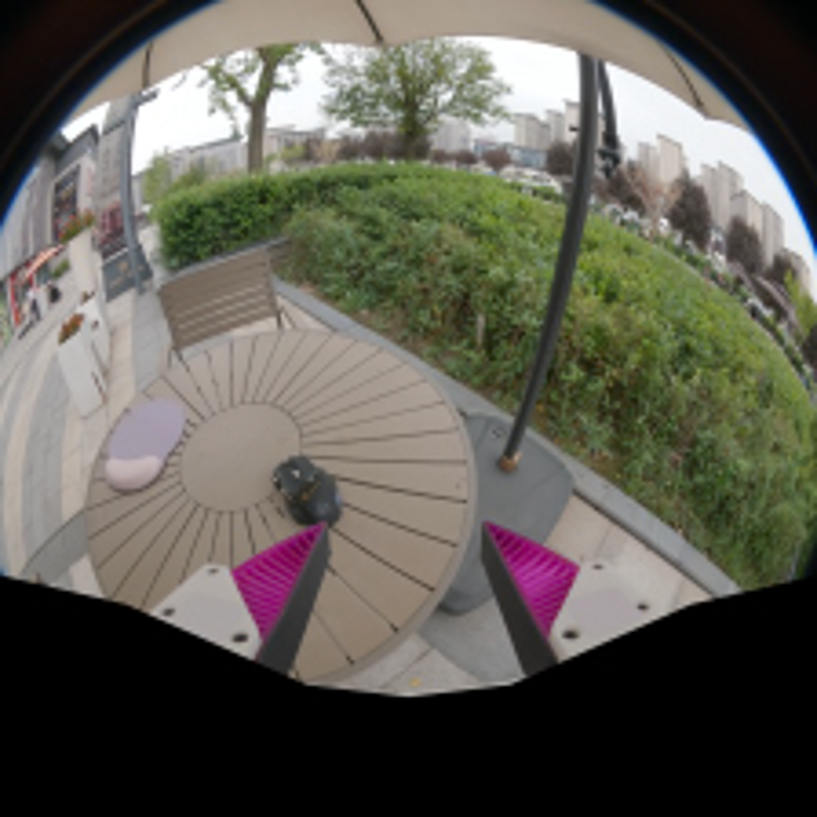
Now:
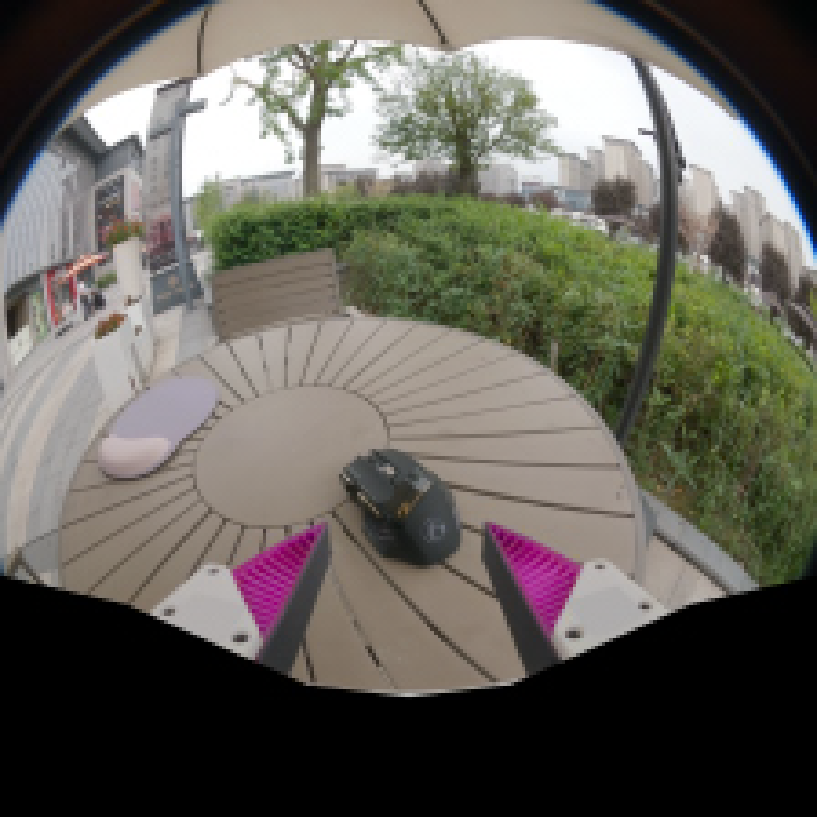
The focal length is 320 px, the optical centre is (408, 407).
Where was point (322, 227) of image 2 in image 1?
[264, 202]
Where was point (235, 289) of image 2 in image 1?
[183, 292]
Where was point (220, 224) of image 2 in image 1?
[166, 209]
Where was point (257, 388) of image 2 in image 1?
[212, 407]
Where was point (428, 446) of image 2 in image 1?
[329, 449]
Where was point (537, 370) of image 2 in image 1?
[421, 377]
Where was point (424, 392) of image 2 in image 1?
[329, 404]
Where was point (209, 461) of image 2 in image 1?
[189, 470]
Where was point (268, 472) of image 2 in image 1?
[228, 475]
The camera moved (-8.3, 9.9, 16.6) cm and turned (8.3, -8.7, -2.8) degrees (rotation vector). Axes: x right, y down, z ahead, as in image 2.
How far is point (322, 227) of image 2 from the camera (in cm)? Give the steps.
Match in image 1: (264, 202)
Lens distortion: too large to triangulate
Depth by eye ≈ 314.2 cm
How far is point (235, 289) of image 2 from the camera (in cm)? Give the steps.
Match in image 1: (183, 292)
Lens distortion: too large to triangulate
Depth by eye ≈ 98.3 cm
